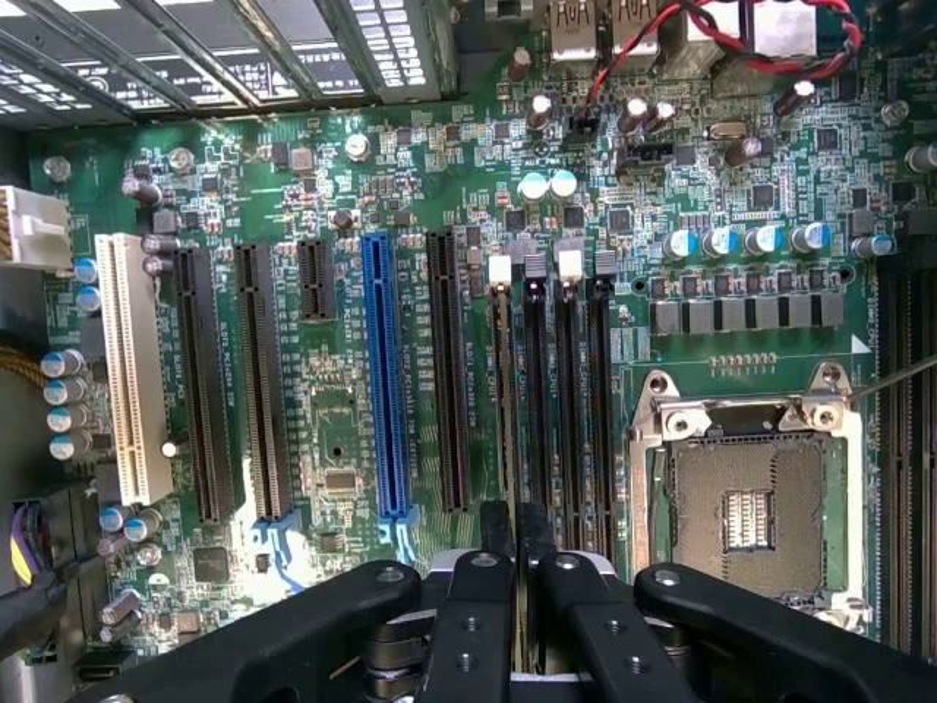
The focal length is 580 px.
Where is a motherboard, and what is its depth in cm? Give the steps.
Position in the image: (356, 325)
Opposite edges: (61, 353), (877, 331)
Size in pixels = sqrt((877 - 61)^2 + (353 - 331)^2) = 816 px
True size ≈ 27.1 cm
Depth = focal length * true size / size in pixels = 580 * 27.1 / 816 = 19.3 cm
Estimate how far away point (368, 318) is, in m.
0.19
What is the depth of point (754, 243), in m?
0.18
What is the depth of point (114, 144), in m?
0.19
